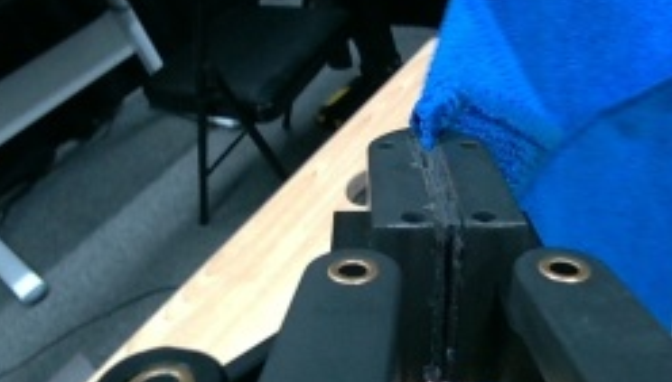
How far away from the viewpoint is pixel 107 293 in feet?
5.142

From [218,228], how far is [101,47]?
84.5 centimetres

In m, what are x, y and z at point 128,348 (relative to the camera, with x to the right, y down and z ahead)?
(-0.158, 0.121, 0.464)

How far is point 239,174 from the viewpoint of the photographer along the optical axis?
1776 mm

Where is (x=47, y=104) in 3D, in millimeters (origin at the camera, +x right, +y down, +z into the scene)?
(-893, -270, 1900)

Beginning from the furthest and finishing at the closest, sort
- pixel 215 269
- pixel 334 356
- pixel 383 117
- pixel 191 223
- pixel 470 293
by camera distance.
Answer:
1. pixel 191 223
2. pixel 383 117
3. pixel 215 269
4. pixel 470 293
5. pixel 334 356

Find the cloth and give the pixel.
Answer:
(621, 44)

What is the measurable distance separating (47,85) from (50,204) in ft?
1.250

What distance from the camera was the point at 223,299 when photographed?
471 mm

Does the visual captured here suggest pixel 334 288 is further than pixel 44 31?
No

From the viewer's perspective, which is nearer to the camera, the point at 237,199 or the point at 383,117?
the point at 383,117

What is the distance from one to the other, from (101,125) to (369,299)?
7.821 ft

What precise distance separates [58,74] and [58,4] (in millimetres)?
278

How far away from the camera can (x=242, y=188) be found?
5.641 ft

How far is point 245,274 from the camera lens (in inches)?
19.05

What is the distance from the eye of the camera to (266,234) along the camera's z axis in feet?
1.684

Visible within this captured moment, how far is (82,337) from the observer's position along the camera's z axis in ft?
4.819

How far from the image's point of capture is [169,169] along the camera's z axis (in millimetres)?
1923
